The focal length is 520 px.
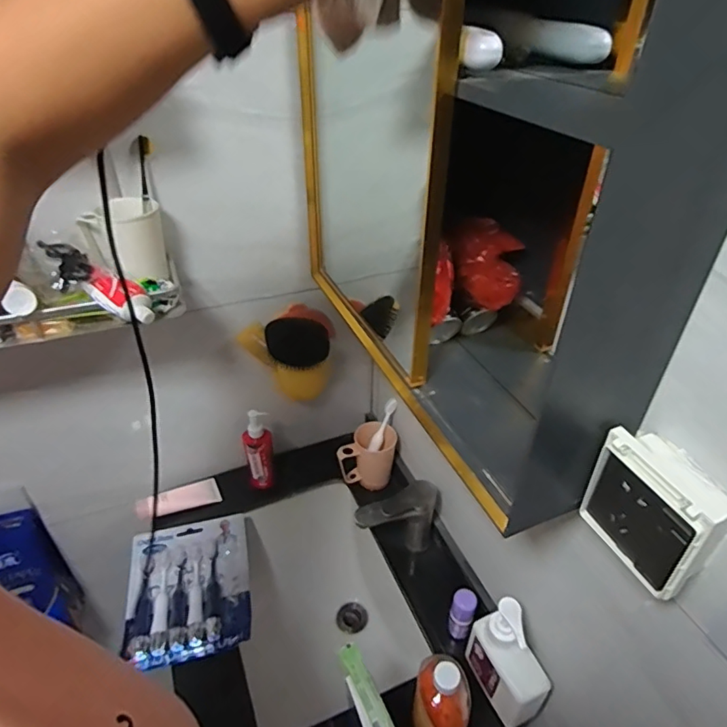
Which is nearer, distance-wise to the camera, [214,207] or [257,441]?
[214,207]

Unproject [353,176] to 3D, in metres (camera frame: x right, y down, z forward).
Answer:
(-0.015, -0.293, 0.811)

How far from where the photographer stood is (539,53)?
1.564 ft

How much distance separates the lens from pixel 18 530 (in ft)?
3.041

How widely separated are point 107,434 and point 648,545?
86.1 cm

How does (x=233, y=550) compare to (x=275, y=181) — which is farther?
(x=233, y=550)

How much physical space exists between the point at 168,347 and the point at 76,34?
0.600m

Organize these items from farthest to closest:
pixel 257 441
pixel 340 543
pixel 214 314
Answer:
pixel 340 543 > pixel 257 441 > pixel 214 314

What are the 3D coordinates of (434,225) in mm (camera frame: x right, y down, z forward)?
(68, -131, 493)

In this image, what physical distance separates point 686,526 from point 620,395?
0.340 ft

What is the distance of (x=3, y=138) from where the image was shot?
26.7 cm

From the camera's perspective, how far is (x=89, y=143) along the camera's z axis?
1.010 feet

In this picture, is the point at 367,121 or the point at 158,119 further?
the point at 367,121

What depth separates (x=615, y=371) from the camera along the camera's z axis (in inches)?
15.20

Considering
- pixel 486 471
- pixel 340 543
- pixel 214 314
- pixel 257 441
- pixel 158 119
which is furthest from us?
pixel 340 543

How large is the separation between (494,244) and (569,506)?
1.092 ft

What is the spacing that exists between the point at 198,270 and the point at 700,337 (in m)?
0.673

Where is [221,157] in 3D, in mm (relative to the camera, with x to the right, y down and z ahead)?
(-198, -288, 724)

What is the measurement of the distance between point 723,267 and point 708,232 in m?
0.038

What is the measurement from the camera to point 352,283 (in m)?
0.913

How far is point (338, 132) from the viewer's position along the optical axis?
75.1 cm

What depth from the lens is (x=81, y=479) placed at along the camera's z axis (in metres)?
0.952

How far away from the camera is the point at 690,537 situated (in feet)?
1.187
